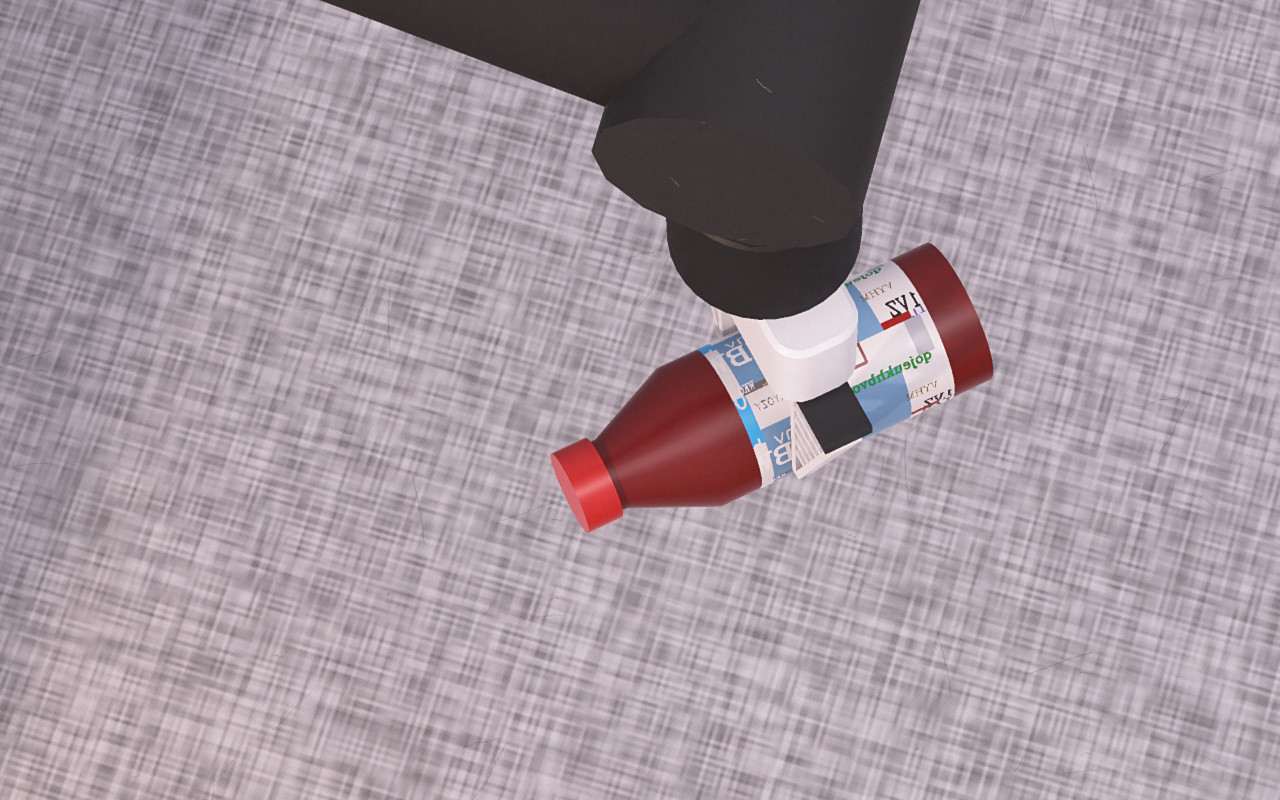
For the bottle near 744,428 versus the spot at pixel 529,48, the deeper object is the bottle near 744,428.
From the viewpoint of this photo, the spot at pixel 1132,415 is 2.5 meters away.
The spot at pixel 777,368 lies at roughly 1.5 meters from the camera.
From the look of it, the spot at pixel 608,301 is 2.6 meters from the camera.
The distance between the lens and the spot at pixel 746,326 is 1.5 meters.
